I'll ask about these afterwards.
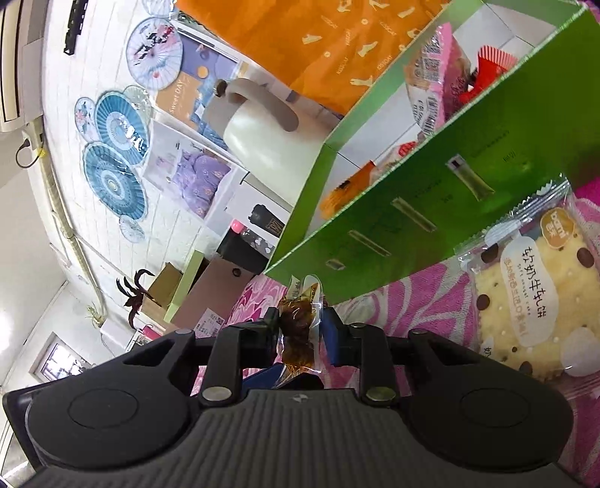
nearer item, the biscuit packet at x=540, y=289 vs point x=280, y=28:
The biscuit packet at x=540, y=289.
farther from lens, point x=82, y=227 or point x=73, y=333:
Point x=73, y=333.
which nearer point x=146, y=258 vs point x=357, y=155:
Point x=357, y=155.
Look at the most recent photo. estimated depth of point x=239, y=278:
71.3 cm.
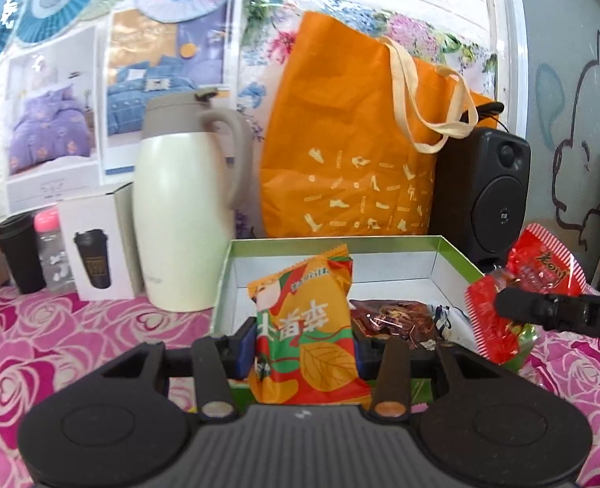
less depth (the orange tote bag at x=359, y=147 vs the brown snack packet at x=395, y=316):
The brown snack packet.
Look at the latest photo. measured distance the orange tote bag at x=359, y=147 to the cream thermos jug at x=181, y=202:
22.1 cm.
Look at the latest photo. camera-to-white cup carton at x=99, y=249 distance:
30.3 cm.
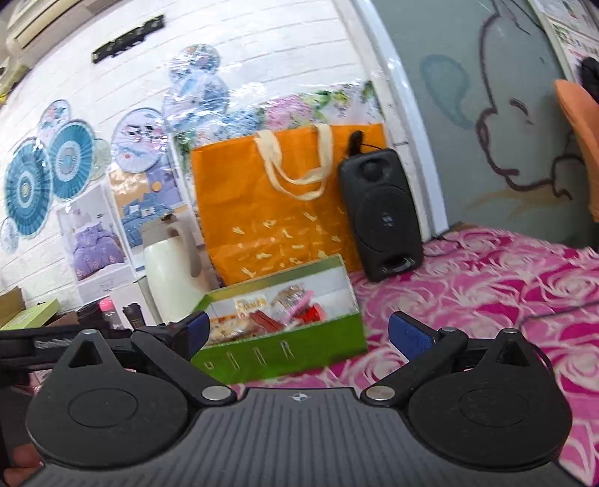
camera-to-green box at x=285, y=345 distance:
30.1 cm.
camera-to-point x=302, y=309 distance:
35.6 cm.
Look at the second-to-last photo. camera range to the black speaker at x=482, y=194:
32.6 cm.
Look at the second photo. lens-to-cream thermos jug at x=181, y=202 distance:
29.2 cm.
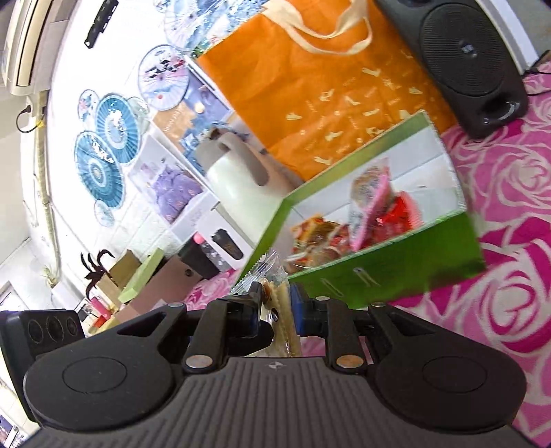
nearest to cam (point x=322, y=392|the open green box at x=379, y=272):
Point x=322, y=392.
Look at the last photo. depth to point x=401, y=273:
16.9 cm.
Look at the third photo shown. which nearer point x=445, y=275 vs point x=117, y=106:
Point x=445, y=275.
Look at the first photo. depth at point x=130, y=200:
72.0 cm.
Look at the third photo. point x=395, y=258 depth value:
46.9 cm.
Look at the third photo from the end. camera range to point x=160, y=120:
27.3 cm.
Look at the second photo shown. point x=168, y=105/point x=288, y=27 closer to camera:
Point x=168, y=105.
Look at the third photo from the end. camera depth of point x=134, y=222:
30.9 cm.
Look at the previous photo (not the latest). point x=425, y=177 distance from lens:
56.1 cm.
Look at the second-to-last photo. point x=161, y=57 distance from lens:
50.9 cm.
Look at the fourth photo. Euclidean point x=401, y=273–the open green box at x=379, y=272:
1.7 cm.
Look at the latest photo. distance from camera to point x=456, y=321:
13.3 cm.
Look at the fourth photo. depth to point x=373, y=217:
21.3 cm.
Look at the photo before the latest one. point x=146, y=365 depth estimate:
7.1 cm.
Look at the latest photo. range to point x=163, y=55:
42.8 cm.
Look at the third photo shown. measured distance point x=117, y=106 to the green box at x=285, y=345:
66.4 cm.
